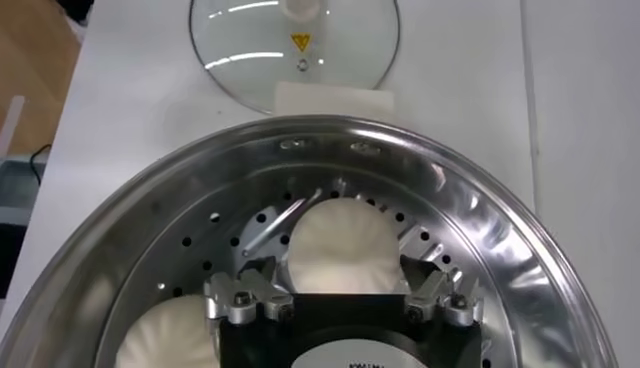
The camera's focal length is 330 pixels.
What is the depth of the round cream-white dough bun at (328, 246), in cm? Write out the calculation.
Actual span ≈ 6.9 cm
Edge pixels: (290, 246), (398, 246)
Apparent span = 398 − 290 = 108 px
Depth = focal length × actual span / apparent span = 330 × 6.9 / 108 = 21.1 cm
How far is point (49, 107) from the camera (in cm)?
117.3
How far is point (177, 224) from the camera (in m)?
0.23
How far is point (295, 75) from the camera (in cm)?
42.3
